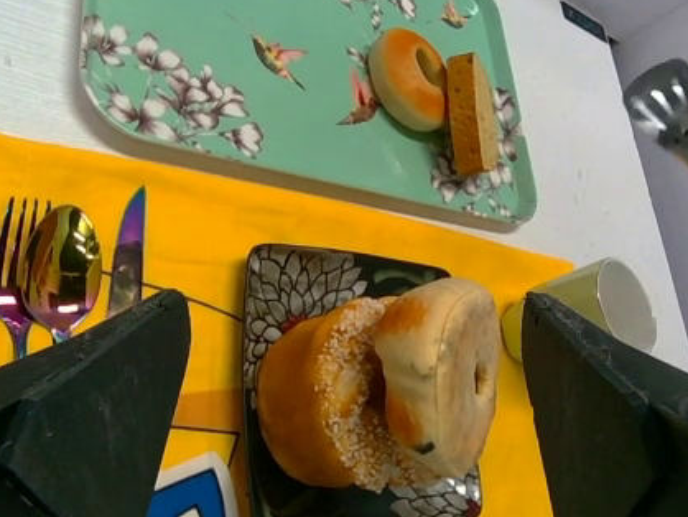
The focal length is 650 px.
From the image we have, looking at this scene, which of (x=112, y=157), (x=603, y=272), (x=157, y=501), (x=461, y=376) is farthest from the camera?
(x=603, y=272)

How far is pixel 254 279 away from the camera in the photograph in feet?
1.381

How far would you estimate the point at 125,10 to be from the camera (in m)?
0.450

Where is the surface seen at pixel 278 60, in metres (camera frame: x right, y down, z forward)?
(-0.052, -0.161, 0.521)

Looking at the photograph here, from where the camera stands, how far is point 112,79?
1.407 ft

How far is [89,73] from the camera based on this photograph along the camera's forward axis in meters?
0.417

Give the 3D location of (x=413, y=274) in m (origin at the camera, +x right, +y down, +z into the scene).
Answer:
(0.055, 0.012, 0.507)

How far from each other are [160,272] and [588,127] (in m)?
0.614

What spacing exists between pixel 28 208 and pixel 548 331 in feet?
1.081

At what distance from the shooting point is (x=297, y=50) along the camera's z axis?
536mm

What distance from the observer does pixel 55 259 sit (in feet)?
1.149

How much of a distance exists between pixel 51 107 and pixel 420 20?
1.291 feet

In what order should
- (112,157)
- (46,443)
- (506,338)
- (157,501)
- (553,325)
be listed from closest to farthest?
(46,443) → (553,325) → (157,501) → (112,157) → (506,338)

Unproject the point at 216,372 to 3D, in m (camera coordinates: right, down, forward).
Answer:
(-0.079, 0.071, 0.408)

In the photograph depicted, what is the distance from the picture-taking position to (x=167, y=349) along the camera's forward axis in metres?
0.136

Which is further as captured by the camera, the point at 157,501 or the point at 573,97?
the point at 573,97

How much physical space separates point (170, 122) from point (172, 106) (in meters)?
0.013

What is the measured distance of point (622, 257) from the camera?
0.760 meters

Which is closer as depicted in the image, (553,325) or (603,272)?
(553,325)

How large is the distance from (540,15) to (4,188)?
707mm

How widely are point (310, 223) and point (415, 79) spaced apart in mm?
173

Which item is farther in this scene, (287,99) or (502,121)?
(502,121)

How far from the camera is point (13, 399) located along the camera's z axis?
86 millimetres
